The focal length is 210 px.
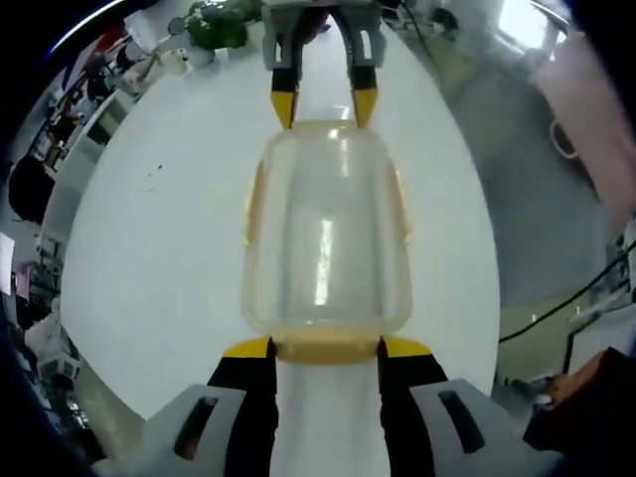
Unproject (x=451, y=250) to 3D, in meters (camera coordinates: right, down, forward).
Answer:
(0.160, 0.015, 0.230)

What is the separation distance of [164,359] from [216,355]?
10.6 cm

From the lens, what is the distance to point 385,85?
346 millimetres

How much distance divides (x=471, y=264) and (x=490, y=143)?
0.223 meters

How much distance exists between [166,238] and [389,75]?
0.560m

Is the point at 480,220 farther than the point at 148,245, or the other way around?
the point at 148,245

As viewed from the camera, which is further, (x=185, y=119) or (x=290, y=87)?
(x=185, y=119)

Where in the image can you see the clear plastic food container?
[323,238]

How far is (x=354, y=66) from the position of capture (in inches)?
5.23

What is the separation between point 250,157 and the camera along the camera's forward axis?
0.296 meters

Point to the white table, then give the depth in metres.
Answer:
(159, 258), 0.254 metres

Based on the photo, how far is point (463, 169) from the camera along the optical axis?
0.268 m

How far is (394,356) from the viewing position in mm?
82

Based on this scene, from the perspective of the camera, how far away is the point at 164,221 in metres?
0.275

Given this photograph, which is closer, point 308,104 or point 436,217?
point 436,217

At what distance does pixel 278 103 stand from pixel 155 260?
0.290m

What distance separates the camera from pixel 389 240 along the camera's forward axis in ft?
0.719

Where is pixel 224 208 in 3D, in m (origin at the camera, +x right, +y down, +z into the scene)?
(-0.140, -0.043, 0.270)

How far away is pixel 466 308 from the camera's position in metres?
0.206
